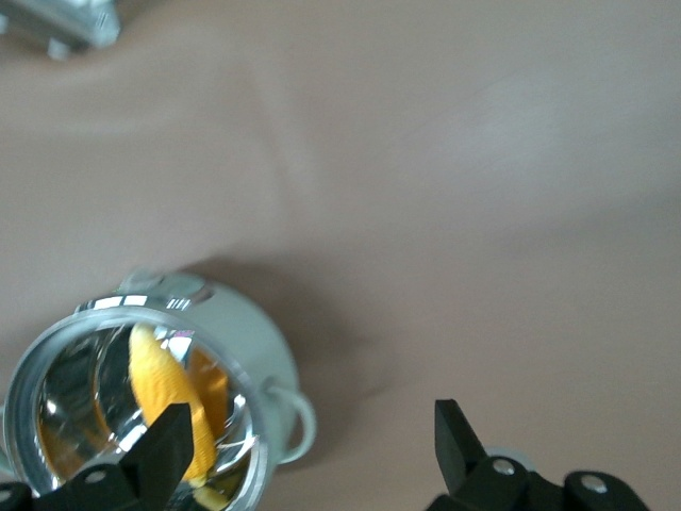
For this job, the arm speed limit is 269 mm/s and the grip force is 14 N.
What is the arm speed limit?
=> The arm speed limit is 269 mm/s.
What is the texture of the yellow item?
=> Bumpy, with rows of kernels
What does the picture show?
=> A robot gripper is over a pale surface beside a grey-green pot with a shiny metal inside and a yellow ear of corn in it.
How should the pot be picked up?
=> Grip a side handle
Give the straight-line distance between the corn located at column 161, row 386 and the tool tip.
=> 10.1 inches
